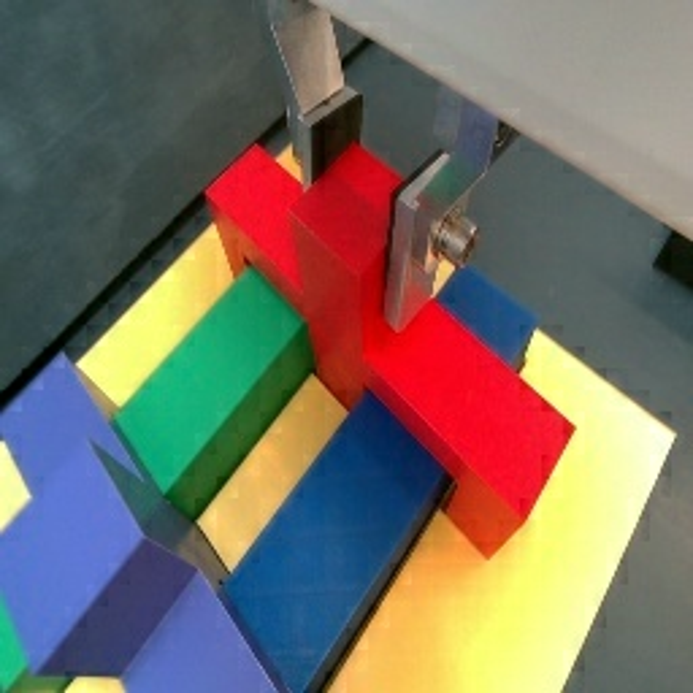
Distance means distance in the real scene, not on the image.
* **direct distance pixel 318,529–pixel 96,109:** 11 in
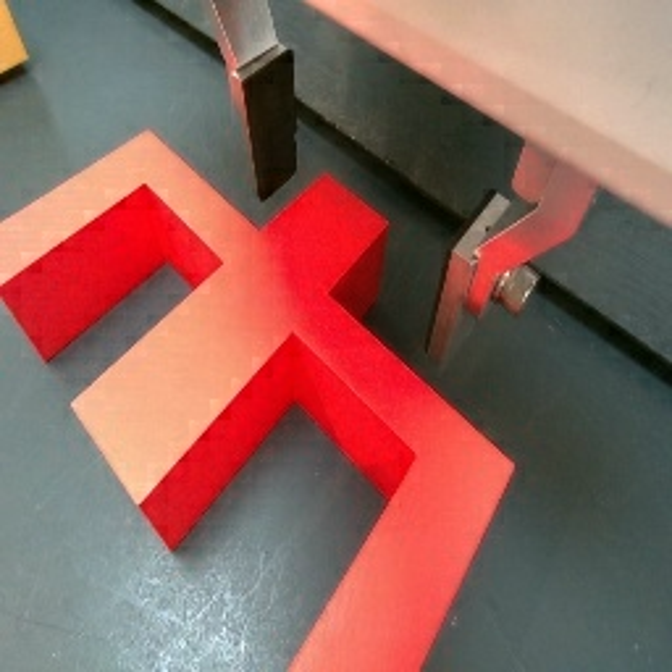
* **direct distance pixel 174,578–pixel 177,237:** 3 in
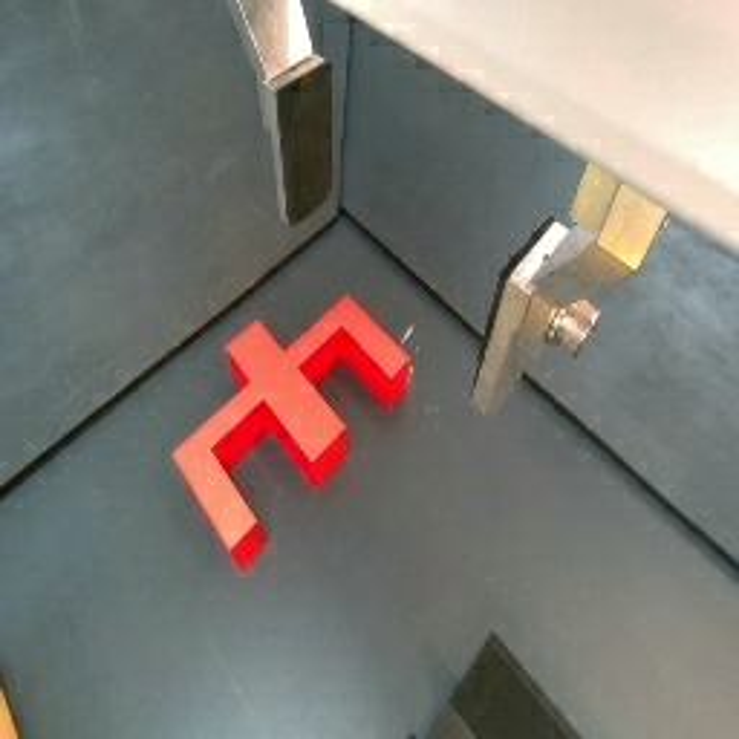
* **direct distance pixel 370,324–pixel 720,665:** 11 in
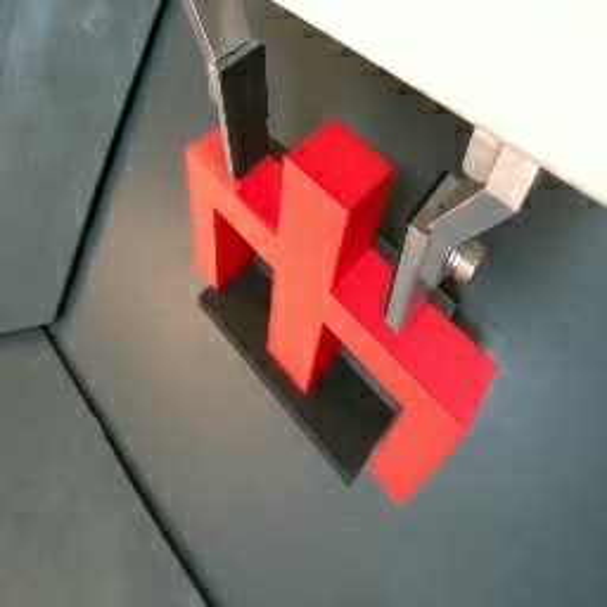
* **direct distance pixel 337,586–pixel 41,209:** 12 in
